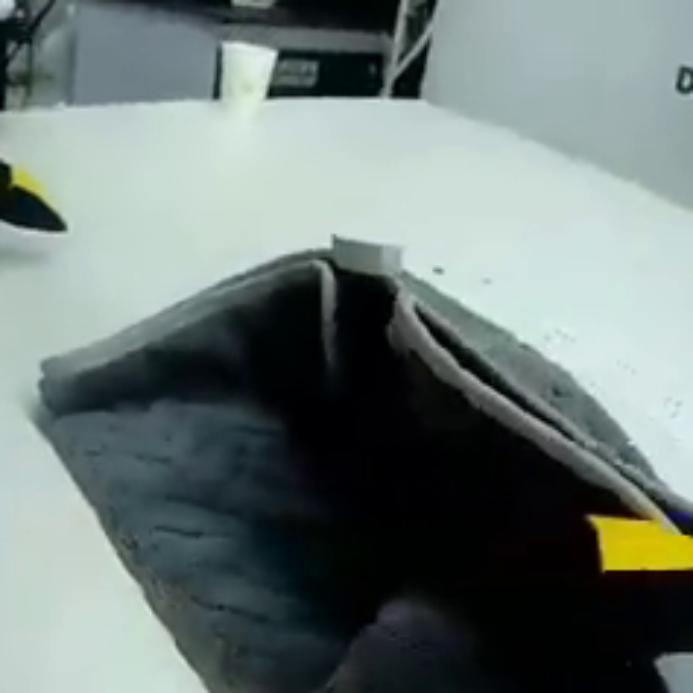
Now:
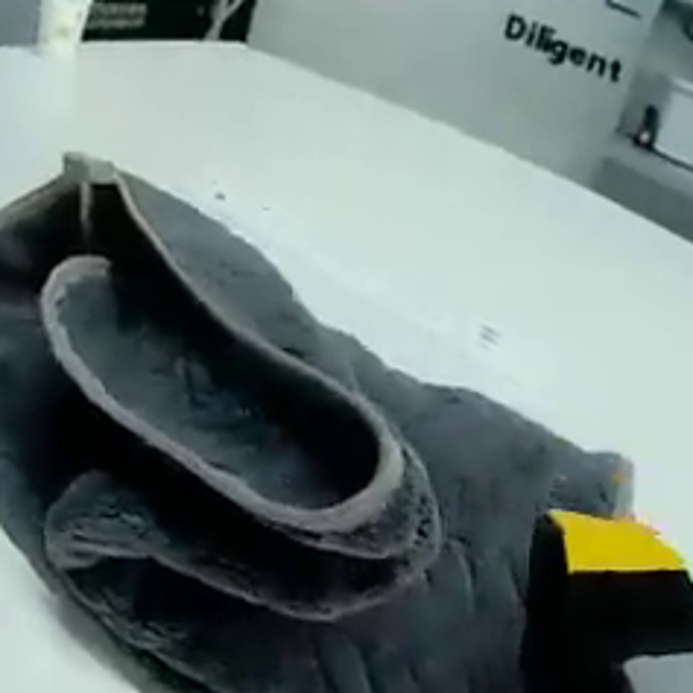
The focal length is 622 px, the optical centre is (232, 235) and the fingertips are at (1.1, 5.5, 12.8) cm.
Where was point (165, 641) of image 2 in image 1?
out of view
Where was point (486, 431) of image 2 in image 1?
out of view
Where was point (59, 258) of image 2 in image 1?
[288, 360]
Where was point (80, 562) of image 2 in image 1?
out of view
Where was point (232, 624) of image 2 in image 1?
out of view
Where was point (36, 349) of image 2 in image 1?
[255, 466]
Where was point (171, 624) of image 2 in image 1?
out of view
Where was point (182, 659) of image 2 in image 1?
out of view
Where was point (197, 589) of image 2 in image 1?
out of view
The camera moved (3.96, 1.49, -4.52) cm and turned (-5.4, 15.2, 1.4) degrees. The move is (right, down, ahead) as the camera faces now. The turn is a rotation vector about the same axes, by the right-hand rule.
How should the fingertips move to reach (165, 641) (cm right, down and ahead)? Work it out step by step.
Same point in image 1: out of view, so can't triangulate
Estimated depth ≈ 14.8 cm
Right of the camera ≈ -1.9 cm
Down from the camera ≈ 11.5 cm
From the fingertips = (right, down, depth) - fingertips = (-1.9, 11.5, 14.8) - (1.1, 5.5, 12.8) = (-3.0, 6.0, 2.0) cm
Between the fingers? no
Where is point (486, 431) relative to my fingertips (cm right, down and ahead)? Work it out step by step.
Same point in image 1: out of view, so can't triangulate
Estimated depth ≈ 23.5 cm
Right of the camera ≈ 10.6 cm
Down from the camera ≈ 8.2 cm
From the fingertips = (right, down, depth) - fingertips = (10.6, 8.2, 23.5) - (1.1, 5.5, 12.8) = (9.5, 2.7, 10.7) cm
Between the fingers? no
